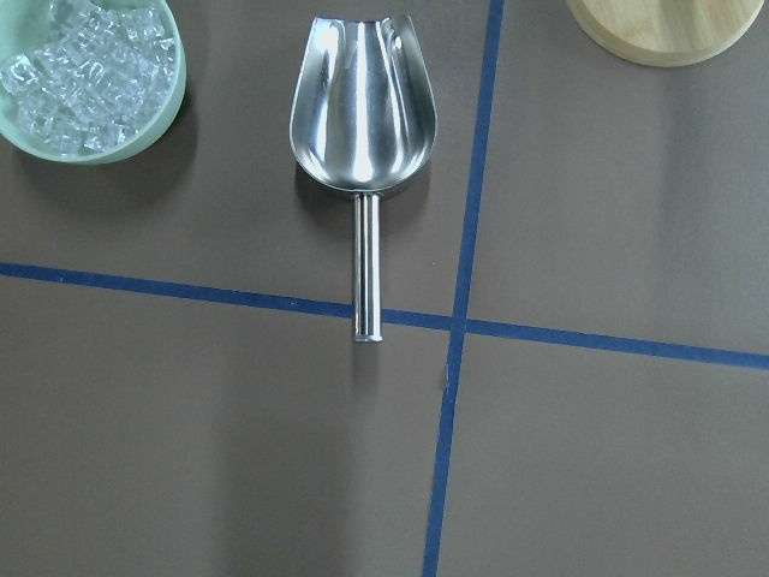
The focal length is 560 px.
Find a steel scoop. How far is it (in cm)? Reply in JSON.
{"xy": [364, 123], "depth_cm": 38.2}
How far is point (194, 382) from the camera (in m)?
0.39
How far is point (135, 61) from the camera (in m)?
0.38
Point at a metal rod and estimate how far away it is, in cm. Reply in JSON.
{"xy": [367, 305], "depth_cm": 34.1}
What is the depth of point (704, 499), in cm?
38.0
